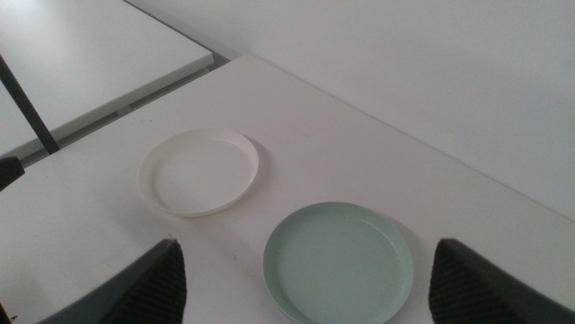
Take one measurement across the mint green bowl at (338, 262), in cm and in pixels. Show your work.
Real size ~ 18.8 cm
Edge pixels: (263, 263), (412, 263)
Size in pixels = 412 - 263 = 149 px
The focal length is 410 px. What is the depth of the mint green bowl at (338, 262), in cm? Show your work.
Depth = focal length * real size / size in pixels = 410 * 18.8 / 149 = 51.7 cm
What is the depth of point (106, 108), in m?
0.780
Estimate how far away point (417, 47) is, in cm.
59.7
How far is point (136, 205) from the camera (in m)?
0.604
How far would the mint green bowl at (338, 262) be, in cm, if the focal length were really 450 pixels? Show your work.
Depth = focal length * real size / size in pixels = 450 * 18.8 / 149 = 56.8 cm
